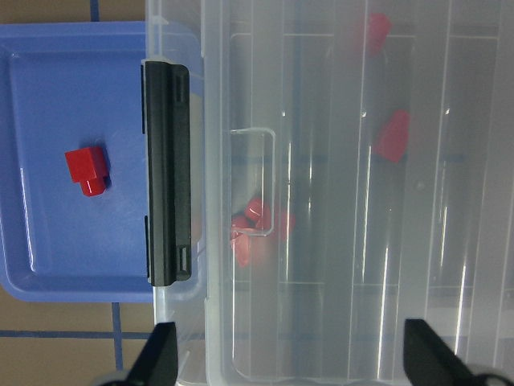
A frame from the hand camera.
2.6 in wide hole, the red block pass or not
yep

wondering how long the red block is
approximately 2.3 in

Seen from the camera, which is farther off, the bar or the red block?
the red block

